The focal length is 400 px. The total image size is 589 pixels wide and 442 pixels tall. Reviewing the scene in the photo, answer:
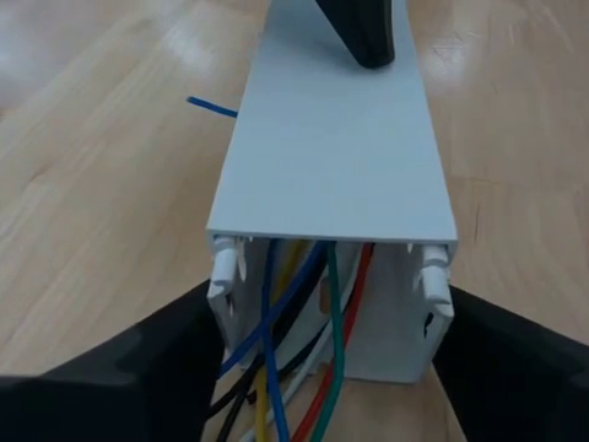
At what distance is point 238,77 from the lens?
0.215 metres

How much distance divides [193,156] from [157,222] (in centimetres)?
3.8

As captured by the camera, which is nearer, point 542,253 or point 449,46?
point 542,253

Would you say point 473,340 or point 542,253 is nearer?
point 473,340

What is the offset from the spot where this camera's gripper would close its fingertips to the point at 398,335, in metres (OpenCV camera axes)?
(0.019, 0.012, 0.000)

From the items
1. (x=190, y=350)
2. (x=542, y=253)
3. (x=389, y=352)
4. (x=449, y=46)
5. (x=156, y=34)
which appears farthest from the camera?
(x=156, y=34)

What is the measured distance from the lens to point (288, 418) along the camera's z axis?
0.105 m

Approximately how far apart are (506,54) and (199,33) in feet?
0.593

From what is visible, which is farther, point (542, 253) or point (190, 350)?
point (542, 253)

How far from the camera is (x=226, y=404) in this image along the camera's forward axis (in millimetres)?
106

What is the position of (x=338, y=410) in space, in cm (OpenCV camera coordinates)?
(1.1, 5.0, 10.4)

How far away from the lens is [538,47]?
0.708 feet

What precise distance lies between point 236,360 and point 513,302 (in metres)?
0.085

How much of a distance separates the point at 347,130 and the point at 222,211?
3.6cm

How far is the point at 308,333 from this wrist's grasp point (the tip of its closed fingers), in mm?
13

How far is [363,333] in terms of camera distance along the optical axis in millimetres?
111

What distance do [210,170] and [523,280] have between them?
4.85 inches

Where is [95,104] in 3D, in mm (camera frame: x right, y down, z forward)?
(-104, -61, 206)

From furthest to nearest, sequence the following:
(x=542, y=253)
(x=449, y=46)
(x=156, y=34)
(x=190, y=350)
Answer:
(x=156, y=34), (x=449, y=46), (x=542, y=253), (x=190, y=350)

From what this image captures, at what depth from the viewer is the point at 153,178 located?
0.167 meters

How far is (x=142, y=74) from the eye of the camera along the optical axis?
8.82 inches

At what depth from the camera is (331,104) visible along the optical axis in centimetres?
10.2

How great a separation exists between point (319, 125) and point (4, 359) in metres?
0.116

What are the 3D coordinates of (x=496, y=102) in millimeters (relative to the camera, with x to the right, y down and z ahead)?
(95, -56, 186)

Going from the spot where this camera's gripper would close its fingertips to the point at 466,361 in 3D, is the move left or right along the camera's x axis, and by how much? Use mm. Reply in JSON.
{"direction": "right", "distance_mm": 27}

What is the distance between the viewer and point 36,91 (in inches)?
8.62

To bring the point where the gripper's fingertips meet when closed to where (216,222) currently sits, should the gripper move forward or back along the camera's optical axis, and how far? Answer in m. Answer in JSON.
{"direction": "back", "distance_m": 0.031}
